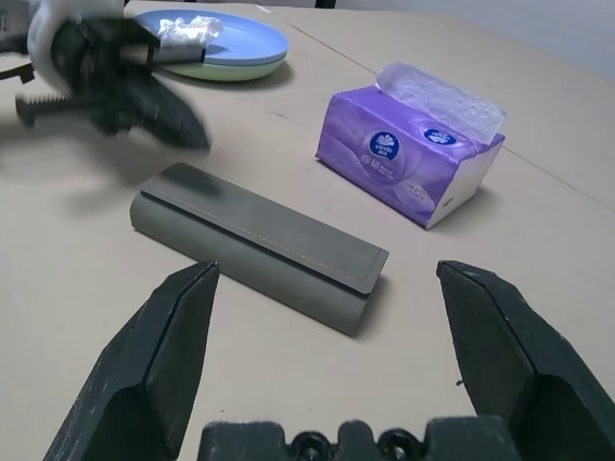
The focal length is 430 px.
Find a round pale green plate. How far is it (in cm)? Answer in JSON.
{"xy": [219, 72], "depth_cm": 47.4}
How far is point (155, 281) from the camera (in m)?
0.241
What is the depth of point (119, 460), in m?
0.074
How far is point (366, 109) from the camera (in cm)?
33.5
